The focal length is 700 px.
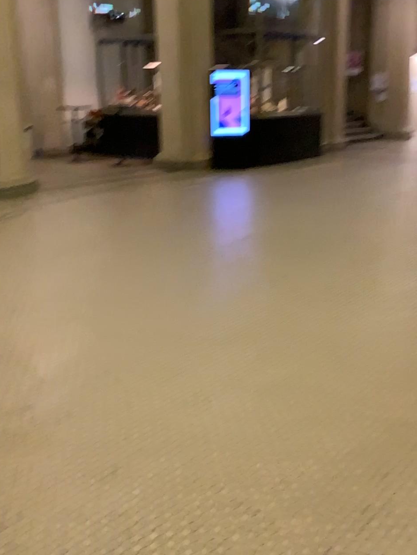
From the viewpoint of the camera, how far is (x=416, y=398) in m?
3.36

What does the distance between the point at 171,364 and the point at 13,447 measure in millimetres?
1054

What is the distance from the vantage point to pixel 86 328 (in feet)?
14.4

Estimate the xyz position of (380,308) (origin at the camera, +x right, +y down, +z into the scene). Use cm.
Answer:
(114, 21, 461)

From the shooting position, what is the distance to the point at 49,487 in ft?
8.88

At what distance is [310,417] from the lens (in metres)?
3.20

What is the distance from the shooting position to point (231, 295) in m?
4.97

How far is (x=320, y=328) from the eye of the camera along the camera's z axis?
4307mm

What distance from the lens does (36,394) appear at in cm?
350

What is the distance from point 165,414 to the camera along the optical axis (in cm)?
326

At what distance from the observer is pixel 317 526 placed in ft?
7.96

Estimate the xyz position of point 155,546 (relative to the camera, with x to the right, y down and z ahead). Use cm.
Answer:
(-18, 89, 235)

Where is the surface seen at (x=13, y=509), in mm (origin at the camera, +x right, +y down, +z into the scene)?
(-702, 840, 2574)
